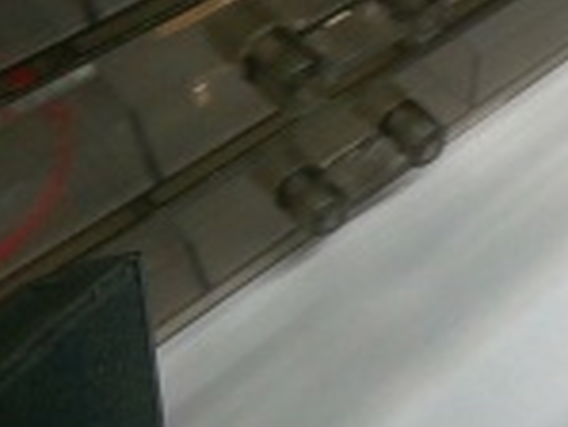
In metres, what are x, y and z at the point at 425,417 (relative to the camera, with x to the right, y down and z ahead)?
(0.027, 0.039, 0.153)

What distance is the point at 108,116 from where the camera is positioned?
0.126m

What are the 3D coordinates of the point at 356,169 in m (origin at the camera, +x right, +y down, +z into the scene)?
(0.015, -0.009, 0.165)

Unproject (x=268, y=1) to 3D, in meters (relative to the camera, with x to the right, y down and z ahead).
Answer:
(-0.002, -0.031, 0.128)

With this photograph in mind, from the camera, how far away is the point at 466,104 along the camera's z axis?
0.182 m

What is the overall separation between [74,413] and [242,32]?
68 millimetres

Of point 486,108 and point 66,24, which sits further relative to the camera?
point 486,108

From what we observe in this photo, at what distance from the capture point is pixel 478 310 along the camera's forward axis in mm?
164

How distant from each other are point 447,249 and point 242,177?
0.048 meters

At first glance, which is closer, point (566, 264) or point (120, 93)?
point (120, 93)

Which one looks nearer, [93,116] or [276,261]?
[93,116]

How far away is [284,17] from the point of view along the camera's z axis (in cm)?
13.3

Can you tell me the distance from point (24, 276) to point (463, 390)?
0.079m

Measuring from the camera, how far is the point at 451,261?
171 mm

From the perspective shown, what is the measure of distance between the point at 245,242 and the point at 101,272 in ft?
0.254

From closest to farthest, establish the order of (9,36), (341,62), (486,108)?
(9,36), (341,62), (486,108)

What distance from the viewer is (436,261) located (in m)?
0.171

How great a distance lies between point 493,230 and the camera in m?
0.174

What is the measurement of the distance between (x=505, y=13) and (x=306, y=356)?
0.081 metres

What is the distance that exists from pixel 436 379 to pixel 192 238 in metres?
0.053

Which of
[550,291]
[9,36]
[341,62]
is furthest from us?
[550,291]

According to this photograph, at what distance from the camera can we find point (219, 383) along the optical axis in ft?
0.534

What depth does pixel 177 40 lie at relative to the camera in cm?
12.4
